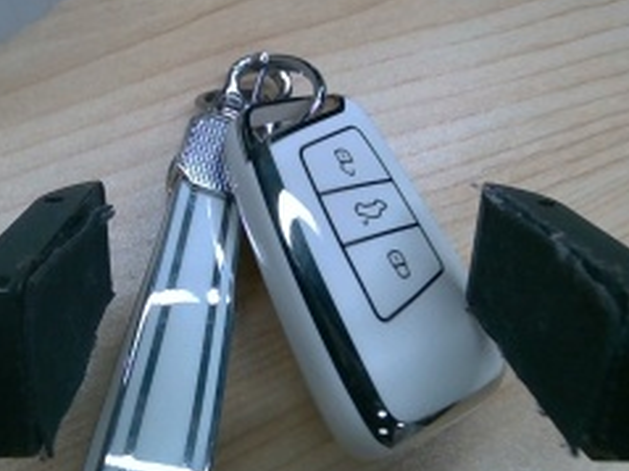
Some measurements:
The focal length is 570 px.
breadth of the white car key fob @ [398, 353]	30 mm
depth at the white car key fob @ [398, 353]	93 mm
